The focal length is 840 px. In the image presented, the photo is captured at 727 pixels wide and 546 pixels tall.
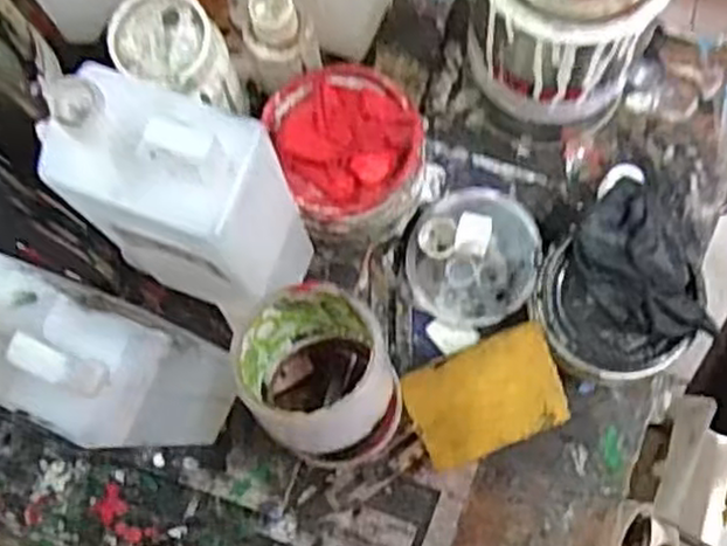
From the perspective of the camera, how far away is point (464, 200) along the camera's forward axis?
0.577 metres

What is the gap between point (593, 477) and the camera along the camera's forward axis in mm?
538

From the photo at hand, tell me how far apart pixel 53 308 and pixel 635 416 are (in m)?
0.368

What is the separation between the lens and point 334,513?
53.6 cm

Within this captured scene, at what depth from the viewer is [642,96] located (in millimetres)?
610

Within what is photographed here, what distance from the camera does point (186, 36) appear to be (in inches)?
20.40

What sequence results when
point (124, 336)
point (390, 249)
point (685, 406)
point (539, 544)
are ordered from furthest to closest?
point (685, 406) > point (390, 249) > point (539, 544) > point (124, 336)

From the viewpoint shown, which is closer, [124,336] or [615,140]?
[124,336]

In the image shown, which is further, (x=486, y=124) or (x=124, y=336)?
(x=486, y=124)

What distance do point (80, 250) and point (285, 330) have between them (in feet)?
0.444

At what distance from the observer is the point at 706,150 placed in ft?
1.956

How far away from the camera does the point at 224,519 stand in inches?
21.34

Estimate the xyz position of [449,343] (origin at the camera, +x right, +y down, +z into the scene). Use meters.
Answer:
(0.058, 0.049, 0.565)

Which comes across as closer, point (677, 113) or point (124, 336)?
point (124, 336)

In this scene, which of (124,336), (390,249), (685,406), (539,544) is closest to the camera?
(124,336)

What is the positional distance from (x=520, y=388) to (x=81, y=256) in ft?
0.931

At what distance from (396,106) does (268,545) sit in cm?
29.2

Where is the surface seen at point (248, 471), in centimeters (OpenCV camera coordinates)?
(-7.6, 13.1, 53.5)

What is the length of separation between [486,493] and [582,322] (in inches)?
5.03

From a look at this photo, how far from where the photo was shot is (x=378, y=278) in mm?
581

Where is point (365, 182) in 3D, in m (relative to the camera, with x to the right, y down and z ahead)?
(0.001, -0.053, 0.534)

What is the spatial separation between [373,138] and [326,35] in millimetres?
86

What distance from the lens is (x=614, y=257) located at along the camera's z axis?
527mm
